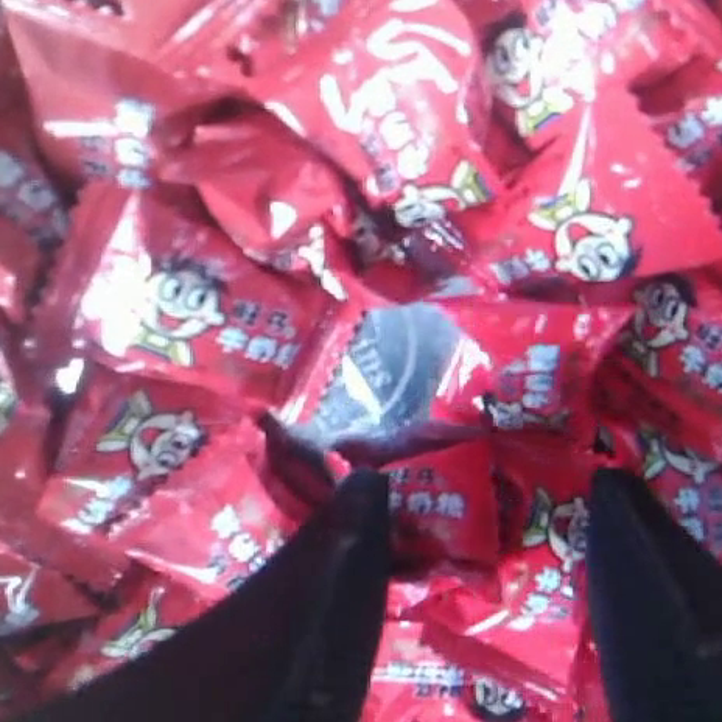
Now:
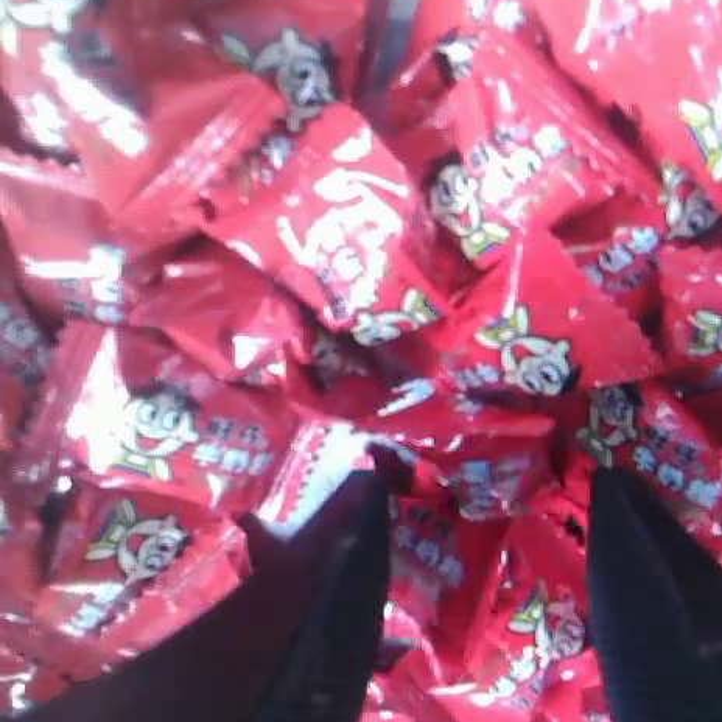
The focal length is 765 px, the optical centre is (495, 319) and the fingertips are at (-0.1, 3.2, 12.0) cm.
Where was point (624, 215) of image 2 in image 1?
[698, 84]
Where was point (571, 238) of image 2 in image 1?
[644, 104]
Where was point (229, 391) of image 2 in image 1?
[257, 273]
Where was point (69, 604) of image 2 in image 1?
[76, 498]
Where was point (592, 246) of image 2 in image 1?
[661, 118]
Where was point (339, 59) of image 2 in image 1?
out of view
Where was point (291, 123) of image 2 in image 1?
out of view
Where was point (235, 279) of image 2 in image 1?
[272, 144]
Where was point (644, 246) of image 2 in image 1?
[720, 117]
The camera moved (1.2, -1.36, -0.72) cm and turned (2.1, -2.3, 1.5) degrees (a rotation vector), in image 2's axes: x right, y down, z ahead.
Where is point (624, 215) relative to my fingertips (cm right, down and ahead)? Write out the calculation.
Same point in image 1: (698, 84)
Lens distortion: small
Corrected for the turn = (698, 84) rotated by (-2.1, 2.3, -1.5) degrees = (723, 106)
Disparity in y = 106 - 215 = -109 px
Pixels from centre = 106 - 319 = -213 px
Depth = (focal length * move down - pixels from centre * move ahead) / disparity = (765 * (-1.36) - (-213) * (-0.72)) / (-109) = (-1040.4 - 153.36) / (-109) = -1193.76 / (-109) = 11.0 cm
Right of the camera = (x - centre x) * depth / focal length = (624 - 495) * 11.0 / 765 = 1.9 cm
Down from the camera = (y - centre y) * depth / focal length = (215 - 319) * 11.0 / 765 = -1.5 cm
From the fingertips = (right, down, depth) - fingertips = (1.9, -1.5, 11.0) - (-0.1, 3.2, 12.0) = (2.0, -4.7, -1.0) cm
If I closed now, would that point be between the fingertips? no
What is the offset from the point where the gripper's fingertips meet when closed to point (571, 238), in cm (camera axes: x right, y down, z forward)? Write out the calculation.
Same point in image 1: (644, 104)
Lens distortion: small
Corrected for the turn = (644, 104) rotated by (-2.1, 2.3, -1.5) degrees = (669, 128)
Disparity in y = 128 - 238 = -110 px
Pixels from centre = 128 - 319 = -191 px
Depth = (focal length * move down - pixels from centre * move ahead) / disparity = (765 * (-1.36) - (-191) * (-0.72)) / (-110) = (-1040.4 - 137.52) / (-110) = -1177.92 / (-110) = 10.7 cm
Right of the camera = (x - centre x) * depth / focal length = (571 - 495) * 10.7 / 765 = 1.1 cm
Down from the camera = (y - centre y) * depth / focal length = (238 - 319) * 10.7 / 765 = -1.1 cm
From the fingertips = (right, down, depth) - fingertips = (1.1, -1.1, 10.7) - (-0.1, 3.2, 12.0) = (1.2, -4.3, -1.3) cm
If I closed now, would that point be between the fingertips? no
